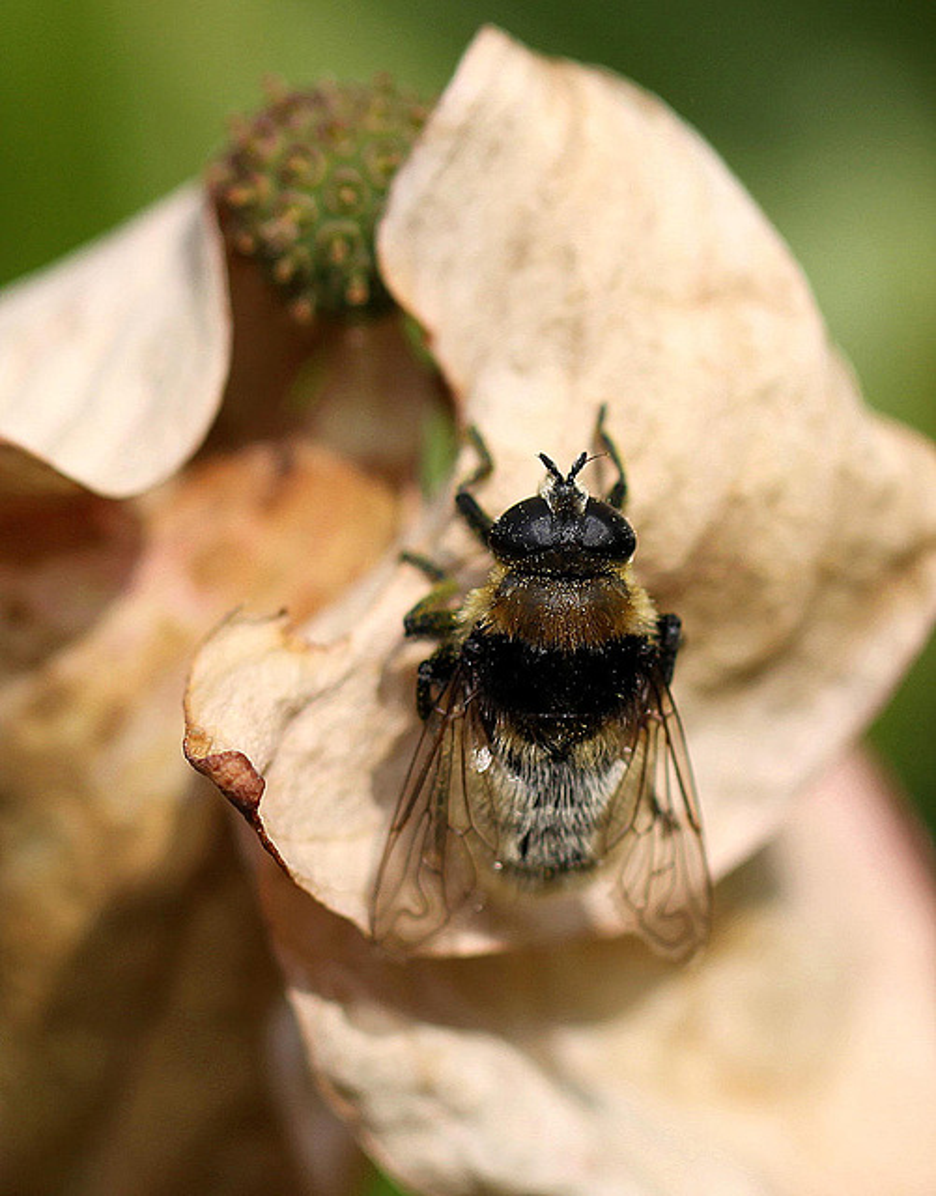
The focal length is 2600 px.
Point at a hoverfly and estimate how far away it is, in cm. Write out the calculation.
Position in the image: (548, 729)
Edges: (544, 890), (600, 412)
Span in the image = √((600 − 544)² + (890 − 412)²) = 481 px
Actual span ≈ 1.5 cm
Distance from the camera = focal length × actual span / span in the image = 2600 × 1.5 / 481 = 8.1 cm
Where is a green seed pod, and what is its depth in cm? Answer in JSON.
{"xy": [316, 189], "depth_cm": 8.7}
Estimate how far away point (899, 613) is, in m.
0.092
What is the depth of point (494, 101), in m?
0.082
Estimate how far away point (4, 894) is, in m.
0.087
